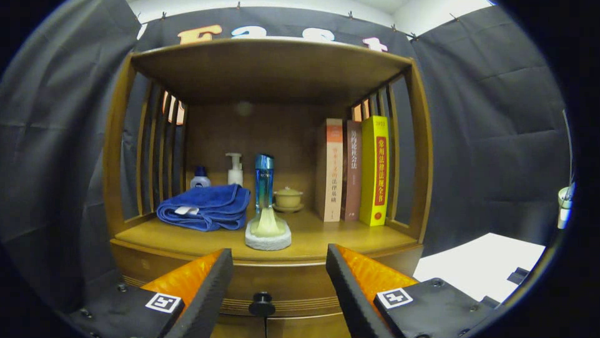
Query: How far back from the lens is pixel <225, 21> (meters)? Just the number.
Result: 0.974
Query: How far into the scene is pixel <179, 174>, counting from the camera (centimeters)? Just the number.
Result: 59.0
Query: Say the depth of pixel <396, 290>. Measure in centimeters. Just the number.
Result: 7.1
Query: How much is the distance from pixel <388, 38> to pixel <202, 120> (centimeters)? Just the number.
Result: 151.0
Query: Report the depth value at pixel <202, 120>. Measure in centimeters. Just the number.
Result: 63.7
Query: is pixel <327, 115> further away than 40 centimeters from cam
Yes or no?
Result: Yes
